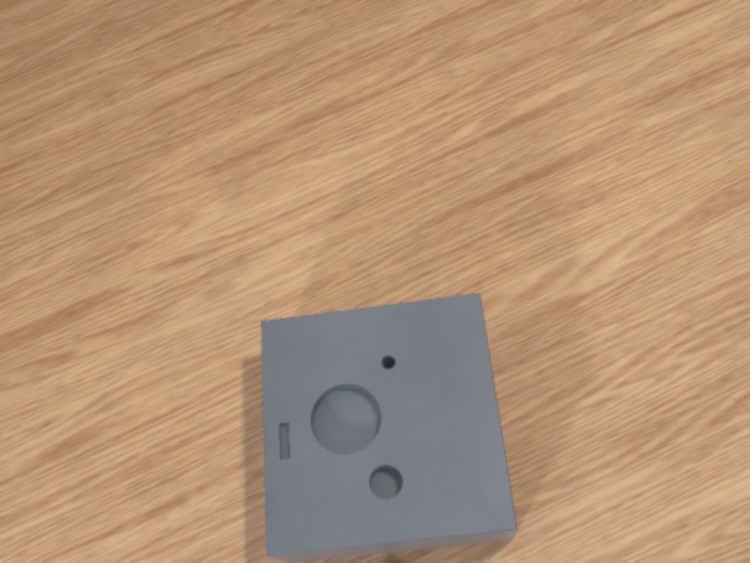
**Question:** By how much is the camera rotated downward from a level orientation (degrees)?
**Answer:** 65

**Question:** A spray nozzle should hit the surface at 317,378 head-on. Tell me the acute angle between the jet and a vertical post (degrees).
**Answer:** 0

